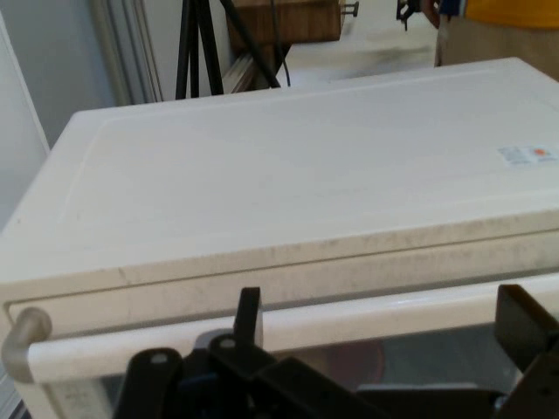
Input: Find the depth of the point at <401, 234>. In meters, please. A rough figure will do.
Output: 0.34
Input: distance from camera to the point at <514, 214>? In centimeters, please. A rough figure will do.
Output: 34
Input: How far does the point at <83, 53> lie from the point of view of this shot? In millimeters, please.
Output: 1004
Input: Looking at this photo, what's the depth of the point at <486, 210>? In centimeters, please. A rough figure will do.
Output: 35
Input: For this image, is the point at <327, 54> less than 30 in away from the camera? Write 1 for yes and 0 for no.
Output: 0
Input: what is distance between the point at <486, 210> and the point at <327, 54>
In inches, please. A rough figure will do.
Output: 54
